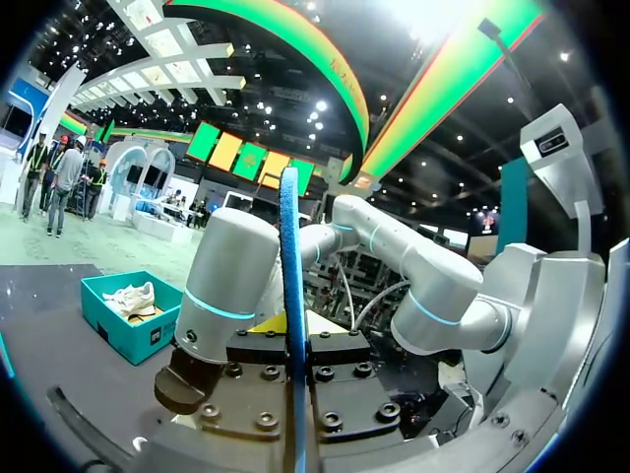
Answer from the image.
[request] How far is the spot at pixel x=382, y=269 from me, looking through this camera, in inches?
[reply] 90
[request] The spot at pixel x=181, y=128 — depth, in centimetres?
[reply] 651
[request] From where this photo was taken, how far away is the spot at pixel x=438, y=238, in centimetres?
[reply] 225
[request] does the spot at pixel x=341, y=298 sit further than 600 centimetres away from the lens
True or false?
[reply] False.
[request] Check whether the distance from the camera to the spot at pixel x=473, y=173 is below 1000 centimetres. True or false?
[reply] True.
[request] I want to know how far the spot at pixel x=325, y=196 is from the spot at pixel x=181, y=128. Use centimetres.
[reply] 781
